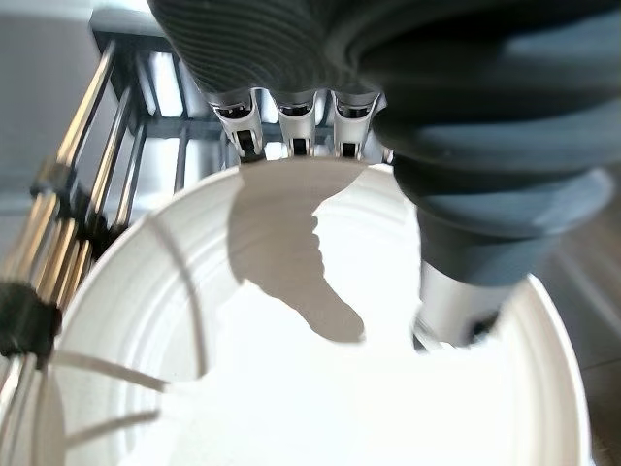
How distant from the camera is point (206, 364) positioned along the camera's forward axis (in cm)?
15.0

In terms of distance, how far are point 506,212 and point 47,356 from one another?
0.502ft

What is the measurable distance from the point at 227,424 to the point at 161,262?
8.3 centimetres

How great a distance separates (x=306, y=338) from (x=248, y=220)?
0.073 meters

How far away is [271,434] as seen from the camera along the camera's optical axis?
0.449 ft

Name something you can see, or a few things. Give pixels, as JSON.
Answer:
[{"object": "plate", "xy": [292, 389]}]

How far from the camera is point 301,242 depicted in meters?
0.179

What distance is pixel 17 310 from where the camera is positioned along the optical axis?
0.104m

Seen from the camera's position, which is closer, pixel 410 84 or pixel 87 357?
pixel 410 84

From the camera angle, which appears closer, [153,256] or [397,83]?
[397,83]

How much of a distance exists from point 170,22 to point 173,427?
0.485ft

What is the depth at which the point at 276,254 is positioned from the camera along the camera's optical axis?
17.7 centimetres

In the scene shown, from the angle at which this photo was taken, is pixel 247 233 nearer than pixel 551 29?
No

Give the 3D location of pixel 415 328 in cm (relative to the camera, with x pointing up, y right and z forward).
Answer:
(-2.7, 3.3, 10.3)

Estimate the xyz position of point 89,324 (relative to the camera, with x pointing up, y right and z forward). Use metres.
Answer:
(-0.031, -0.094, 0.126)

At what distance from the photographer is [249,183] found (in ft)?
0.543

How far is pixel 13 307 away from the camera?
0.103 m

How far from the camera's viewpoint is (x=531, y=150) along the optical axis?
46 mm
